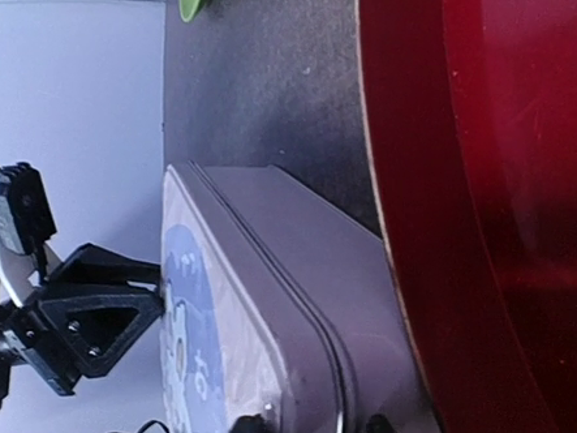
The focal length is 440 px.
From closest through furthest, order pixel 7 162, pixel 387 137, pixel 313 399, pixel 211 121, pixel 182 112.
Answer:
pixel 313 399, pixel 387 137, pixel 211 121, pixel 182 112, pixel 7 162

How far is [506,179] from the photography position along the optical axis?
0.319 feet

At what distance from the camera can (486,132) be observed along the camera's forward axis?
0.102 metres

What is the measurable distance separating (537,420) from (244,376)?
74mm

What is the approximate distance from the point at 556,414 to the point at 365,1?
11.5 cm

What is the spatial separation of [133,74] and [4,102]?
0.242m

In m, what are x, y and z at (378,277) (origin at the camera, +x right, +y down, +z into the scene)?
(0.026, 0.018, 0.127)

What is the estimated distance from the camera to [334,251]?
5.59 inches

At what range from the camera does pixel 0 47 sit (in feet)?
2.122

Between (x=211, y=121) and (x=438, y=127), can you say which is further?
(x=211, y=121)

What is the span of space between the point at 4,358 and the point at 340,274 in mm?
317

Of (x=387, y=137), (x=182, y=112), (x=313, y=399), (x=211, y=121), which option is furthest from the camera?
(x=182, y=112)

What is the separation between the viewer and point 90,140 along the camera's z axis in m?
0.696

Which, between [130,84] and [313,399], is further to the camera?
[130,84]

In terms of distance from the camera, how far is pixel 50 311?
239mm

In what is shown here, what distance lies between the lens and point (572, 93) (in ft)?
0.253

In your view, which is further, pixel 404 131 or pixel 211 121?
pixel 211 121

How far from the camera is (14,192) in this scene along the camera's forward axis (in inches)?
9.08

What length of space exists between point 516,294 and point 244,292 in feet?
0.223

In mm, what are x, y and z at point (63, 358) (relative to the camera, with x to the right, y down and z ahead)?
(-146, 92, 252)

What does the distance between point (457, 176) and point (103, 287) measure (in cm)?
21.4

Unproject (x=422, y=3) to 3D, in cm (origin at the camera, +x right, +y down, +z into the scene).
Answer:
(3.7, -5.9, 10.9)

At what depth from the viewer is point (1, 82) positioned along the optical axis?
64.4cm
